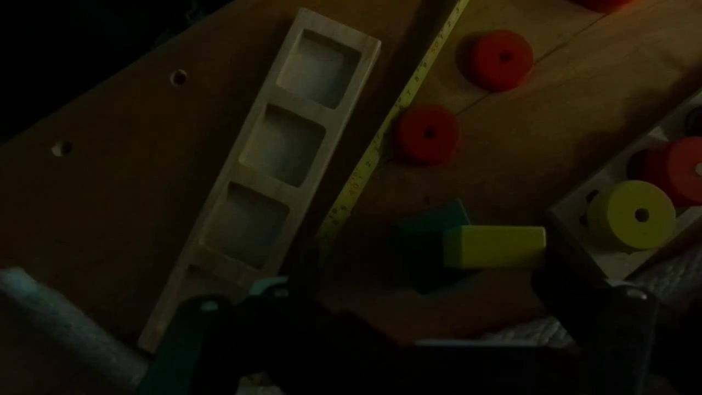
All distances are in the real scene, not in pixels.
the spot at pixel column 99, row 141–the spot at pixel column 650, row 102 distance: 341 mm
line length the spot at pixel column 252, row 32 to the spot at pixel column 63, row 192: 150 mm
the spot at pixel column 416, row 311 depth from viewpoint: 233 mm
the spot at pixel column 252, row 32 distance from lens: 255 mm
